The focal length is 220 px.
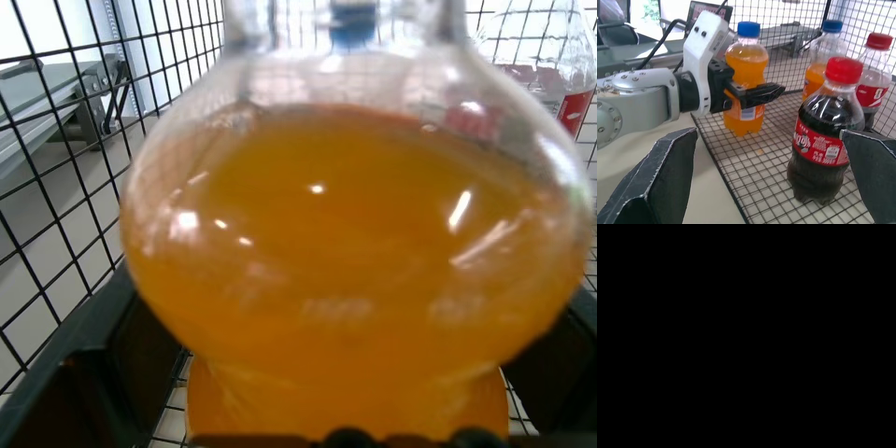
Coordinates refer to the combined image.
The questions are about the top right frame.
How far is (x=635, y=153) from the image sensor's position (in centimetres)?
30.0

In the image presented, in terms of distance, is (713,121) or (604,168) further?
(713,121)

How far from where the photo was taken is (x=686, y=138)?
89mm

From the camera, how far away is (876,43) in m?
0.284

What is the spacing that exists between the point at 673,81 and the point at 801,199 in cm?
19.2

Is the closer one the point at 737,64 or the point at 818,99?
the point at 818,99

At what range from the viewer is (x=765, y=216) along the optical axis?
23.2 centimetres

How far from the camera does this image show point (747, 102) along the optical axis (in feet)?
0.884

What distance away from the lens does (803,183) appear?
23.9cm

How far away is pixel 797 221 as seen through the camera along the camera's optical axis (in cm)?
22.9

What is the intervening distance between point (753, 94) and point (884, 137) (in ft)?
0.661

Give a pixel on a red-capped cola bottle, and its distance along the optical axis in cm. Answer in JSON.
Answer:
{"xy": [822, 144], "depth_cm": 20.2}

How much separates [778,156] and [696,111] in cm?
13.0

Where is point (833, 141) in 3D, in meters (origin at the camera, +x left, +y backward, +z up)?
(-0.079, -0.198, -0.027)

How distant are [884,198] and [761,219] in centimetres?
18.0

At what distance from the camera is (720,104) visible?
282 mm

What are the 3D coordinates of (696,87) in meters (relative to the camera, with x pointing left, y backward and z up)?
(0.056, -0.249, 0.028)

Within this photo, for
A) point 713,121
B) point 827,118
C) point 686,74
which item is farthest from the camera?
point 713,121
